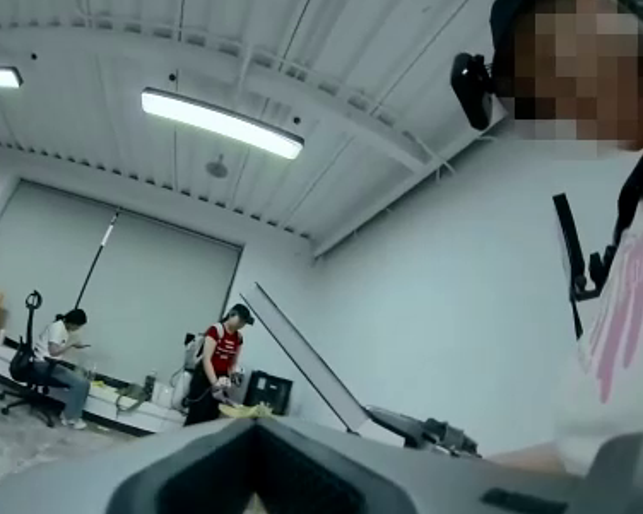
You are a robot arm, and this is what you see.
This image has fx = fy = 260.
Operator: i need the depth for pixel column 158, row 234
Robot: 2.56 m
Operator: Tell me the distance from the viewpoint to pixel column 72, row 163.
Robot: 2.11 m
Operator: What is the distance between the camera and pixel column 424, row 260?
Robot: 1.84 m
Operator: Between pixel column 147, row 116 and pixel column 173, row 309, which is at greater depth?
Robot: pixel column 173, row 309
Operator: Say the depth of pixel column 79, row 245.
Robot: 2.04 m
